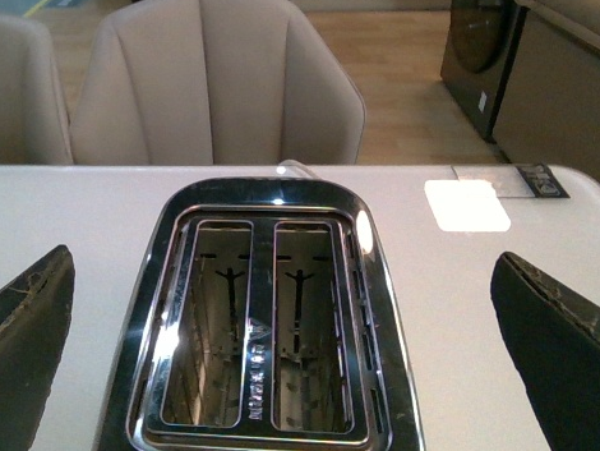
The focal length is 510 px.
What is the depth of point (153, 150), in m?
0.89
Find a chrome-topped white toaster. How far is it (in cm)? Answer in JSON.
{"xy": [258, 203], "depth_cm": 35.0}
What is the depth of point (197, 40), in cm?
88.1
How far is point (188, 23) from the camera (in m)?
0.87
